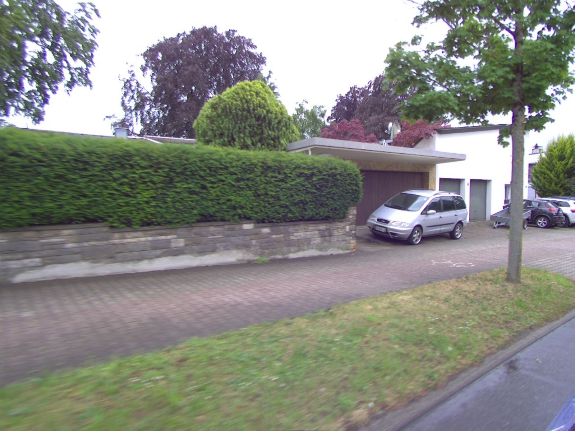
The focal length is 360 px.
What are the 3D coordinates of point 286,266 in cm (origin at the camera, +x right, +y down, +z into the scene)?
(-1, 101, 742)

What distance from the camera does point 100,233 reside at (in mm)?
6189

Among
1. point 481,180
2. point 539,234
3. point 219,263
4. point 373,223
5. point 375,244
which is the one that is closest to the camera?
point 219,263

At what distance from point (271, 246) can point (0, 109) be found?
1974 cm

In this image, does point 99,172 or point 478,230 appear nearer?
point 99,172

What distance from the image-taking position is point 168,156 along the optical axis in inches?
266

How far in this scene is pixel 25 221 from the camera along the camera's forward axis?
18.2ft

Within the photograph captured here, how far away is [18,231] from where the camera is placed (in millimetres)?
5532

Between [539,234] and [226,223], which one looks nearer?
[226,223]

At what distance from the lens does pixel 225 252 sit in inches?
300

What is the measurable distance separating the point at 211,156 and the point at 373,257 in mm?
4557

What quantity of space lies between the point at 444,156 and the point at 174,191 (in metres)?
11.7

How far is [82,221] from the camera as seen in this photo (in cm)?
631

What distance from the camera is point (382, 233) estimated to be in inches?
476

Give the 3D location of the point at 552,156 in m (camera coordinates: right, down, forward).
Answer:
(22.58, -4.87, 29.41)

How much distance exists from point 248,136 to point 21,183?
7.28m

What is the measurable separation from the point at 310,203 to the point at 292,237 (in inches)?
36.0

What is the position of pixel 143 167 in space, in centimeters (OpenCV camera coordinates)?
(-257, -83, 652)

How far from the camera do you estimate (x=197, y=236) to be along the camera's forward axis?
721 centimetres

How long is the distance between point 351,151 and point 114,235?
830 cm

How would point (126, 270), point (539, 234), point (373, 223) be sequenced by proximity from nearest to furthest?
point (126, 270) < point (373, 223) < point (539, 234)

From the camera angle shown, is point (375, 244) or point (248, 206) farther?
point (375, 244)

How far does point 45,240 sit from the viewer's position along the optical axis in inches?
226
